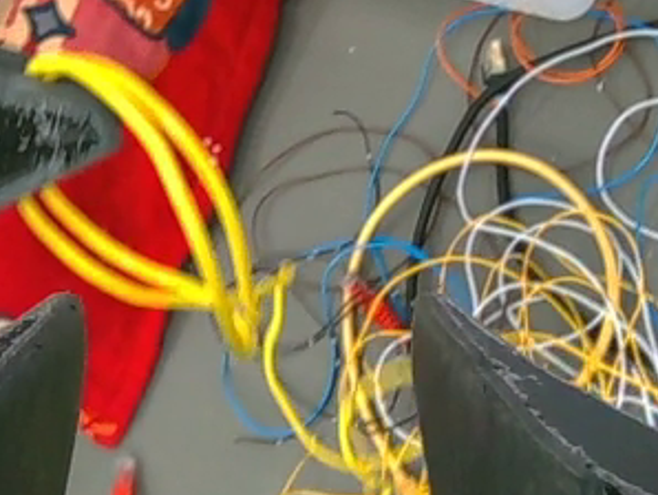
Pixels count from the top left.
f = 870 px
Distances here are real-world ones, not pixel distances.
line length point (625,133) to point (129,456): 364 millimeters.
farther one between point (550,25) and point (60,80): Point (550,25).
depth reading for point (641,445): 88 millimeters.
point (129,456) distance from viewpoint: 564 millimeters.
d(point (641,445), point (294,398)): 448 millimeters.
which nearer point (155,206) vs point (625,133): Point (625,133).
